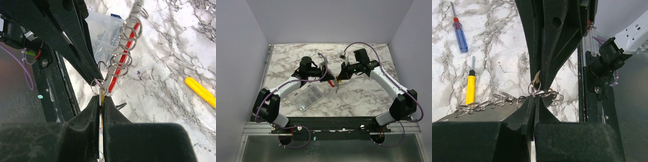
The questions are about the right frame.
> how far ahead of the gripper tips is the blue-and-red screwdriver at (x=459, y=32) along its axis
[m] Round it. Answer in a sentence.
Moving straight along its axis, the tool tip reaches the level of the blue-and-red screwdriver at (x=459, y=32) after 0.27 m.
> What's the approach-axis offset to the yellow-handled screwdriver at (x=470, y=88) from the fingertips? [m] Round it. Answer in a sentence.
The approach depth from the fingertips to the yellow-handled screwdriver at (x=470, y=88) is about 0.11 m.
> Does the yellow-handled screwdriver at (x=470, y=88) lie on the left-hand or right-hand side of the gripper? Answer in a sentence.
With the gripper as reference, the yellow-handled screwdriver at (x=470, y=88) sits to the left.
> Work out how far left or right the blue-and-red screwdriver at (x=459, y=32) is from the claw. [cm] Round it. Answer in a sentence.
Taken left-right from the claw, the blue-and-red screwdriver at (x=459, y=32) is located 22 cm left.
